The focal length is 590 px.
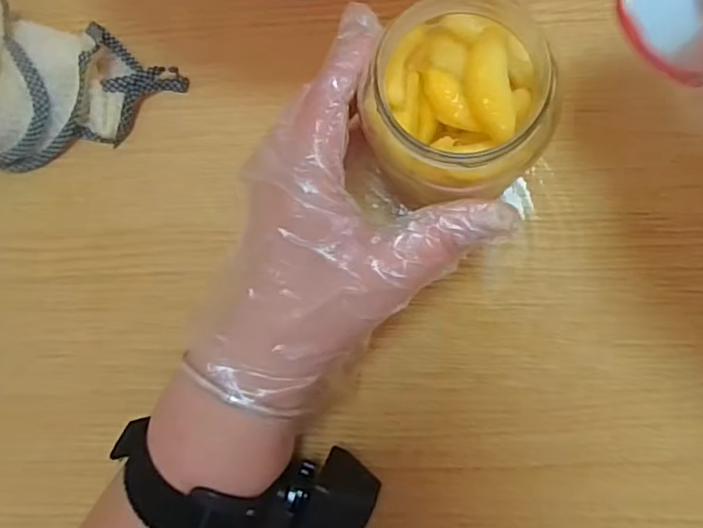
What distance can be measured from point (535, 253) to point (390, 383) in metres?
0.10

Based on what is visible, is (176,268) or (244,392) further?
(176,268)

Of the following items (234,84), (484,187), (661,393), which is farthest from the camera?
(234,84)

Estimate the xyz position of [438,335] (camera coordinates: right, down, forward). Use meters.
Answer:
(0.047, 0.036, 0.330)

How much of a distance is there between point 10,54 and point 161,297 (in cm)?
16.7

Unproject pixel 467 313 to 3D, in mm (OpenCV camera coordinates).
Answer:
(63, 24, 328)

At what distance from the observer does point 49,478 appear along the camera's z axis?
363 mm

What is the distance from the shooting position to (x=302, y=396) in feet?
0.88

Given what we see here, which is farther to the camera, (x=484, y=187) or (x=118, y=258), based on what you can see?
(x=118, y=258)

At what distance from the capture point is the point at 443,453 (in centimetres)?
33.0

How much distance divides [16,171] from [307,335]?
223 mm

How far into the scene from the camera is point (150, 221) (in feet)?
1.16

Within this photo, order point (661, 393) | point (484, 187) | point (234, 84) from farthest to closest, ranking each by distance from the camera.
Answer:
point (234, 84), point (661, 393), point (484, 187)

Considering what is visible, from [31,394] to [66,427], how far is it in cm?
2.7

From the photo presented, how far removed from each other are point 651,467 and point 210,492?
8.53 inches

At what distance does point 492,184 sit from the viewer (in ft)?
0.81

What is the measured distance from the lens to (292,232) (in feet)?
0.78

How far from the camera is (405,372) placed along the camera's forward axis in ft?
1.09

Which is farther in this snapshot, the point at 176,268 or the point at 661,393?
the point at 176,268

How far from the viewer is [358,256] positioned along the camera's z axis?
24.2 cm

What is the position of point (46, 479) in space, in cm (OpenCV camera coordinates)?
(-17.1, 11.7, 36.3)

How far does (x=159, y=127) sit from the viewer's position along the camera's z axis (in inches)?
13.72

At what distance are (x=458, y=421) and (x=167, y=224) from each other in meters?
0.20
